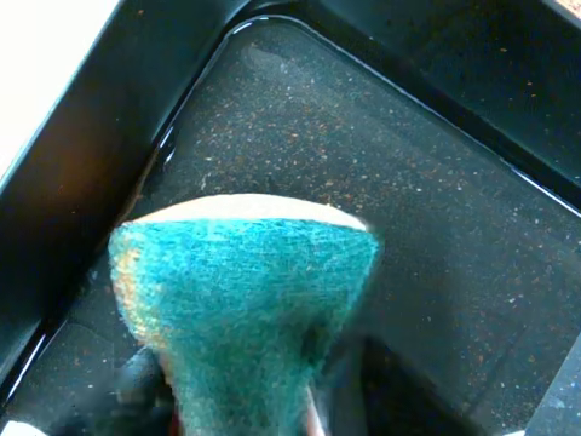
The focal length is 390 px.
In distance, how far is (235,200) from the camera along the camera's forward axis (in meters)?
0.105

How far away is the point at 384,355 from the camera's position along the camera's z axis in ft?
0.268

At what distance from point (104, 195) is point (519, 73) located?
0.319ft

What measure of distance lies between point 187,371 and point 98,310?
3.8 centimetres

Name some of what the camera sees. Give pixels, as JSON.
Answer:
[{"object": "teal sponge", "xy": [245, 291]}]

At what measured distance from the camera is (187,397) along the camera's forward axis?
3.02 inches

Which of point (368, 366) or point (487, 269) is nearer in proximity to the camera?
point (368, 366)

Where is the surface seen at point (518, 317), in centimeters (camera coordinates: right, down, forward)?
(6.8, 3.0, 12.0)

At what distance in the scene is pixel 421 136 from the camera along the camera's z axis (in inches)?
4.46

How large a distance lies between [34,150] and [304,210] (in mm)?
66

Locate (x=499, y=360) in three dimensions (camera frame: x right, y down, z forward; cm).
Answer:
(6.2, 4.2, 11.9)

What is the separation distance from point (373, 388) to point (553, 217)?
82 mm

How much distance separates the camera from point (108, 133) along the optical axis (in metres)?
0.078

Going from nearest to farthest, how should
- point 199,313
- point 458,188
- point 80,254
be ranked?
point 199,313 < point 80,254 < point 458,188

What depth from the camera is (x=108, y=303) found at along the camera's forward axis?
0.100 metres

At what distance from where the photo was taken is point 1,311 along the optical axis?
0.252 feet

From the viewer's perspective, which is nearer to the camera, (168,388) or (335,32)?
(168,388)

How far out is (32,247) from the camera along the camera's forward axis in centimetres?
7.4
